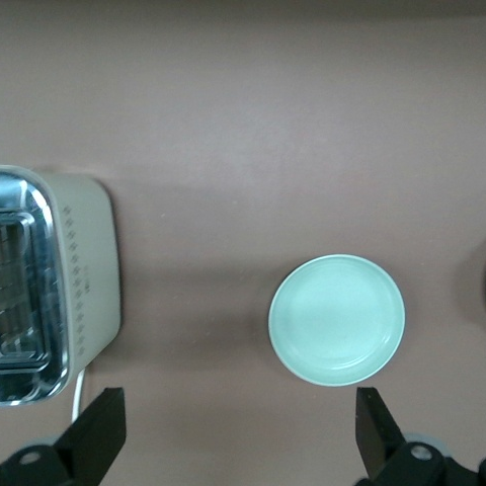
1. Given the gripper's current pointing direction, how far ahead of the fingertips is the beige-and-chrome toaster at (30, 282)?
Something like 23.2 cm.
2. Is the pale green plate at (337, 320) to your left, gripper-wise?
no
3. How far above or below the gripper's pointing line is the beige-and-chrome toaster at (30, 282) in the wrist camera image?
0.6 cm up in the wrist view.
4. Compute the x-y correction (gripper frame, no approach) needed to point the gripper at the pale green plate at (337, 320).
Shift 11.6 cm right and 8.5 cm down.
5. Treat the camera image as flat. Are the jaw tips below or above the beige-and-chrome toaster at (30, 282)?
The jaw tips appear below the beige-and-chrome toaster at (30, 282) in the camera image.
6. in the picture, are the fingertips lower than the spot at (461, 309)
Yes.
